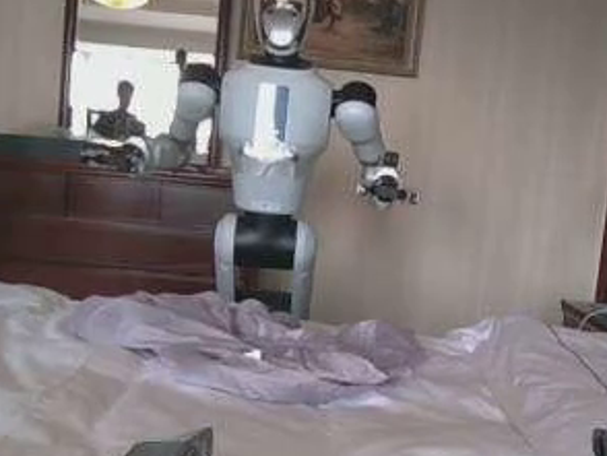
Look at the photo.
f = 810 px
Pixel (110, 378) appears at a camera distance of 1.18 metres.
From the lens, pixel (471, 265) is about 3.71 metres away.
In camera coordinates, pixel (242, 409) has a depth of 1.09 metres.
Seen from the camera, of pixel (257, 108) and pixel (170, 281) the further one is pixel (170, 281).
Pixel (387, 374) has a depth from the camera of 1.21 metres.
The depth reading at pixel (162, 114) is 3.65 metres.
